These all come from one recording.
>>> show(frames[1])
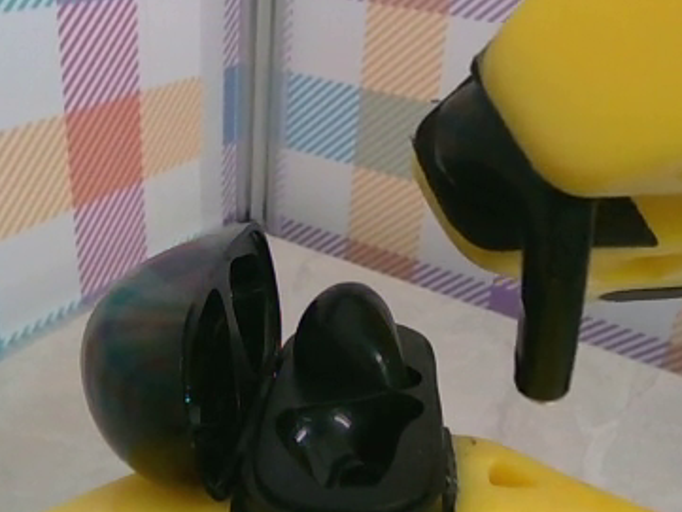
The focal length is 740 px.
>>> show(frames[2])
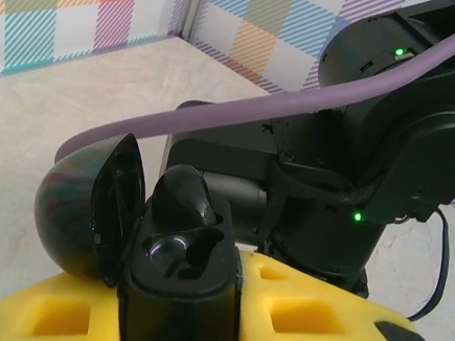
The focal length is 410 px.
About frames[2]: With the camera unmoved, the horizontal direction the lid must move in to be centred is right.
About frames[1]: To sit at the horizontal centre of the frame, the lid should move right.
